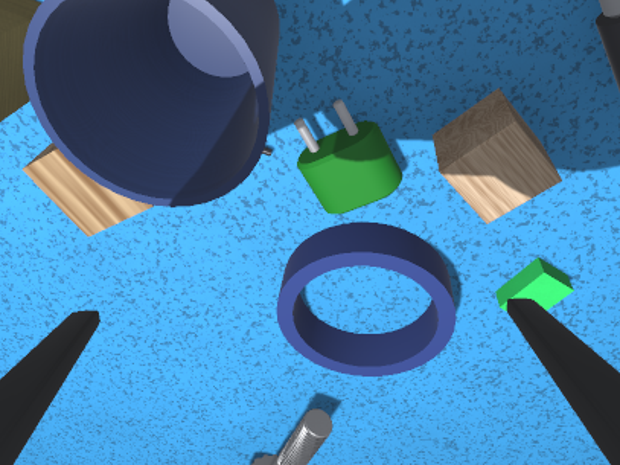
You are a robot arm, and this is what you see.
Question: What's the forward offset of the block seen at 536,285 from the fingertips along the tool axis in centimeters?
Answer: 10.8 cm

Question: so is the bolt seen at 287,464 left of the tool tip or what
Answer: yes

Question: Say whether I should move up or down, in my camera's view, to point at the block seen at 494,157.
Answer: up

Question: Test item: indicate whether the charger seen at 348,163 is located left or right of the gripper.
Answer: right

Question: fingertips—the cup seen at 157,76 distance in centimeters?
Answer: 11.7 cm

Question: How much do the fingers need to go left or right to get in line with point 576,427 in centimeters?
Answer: right 18.2 cm

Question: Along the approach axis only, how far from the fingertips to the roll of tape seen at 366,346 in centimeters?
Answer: 13.6 cm

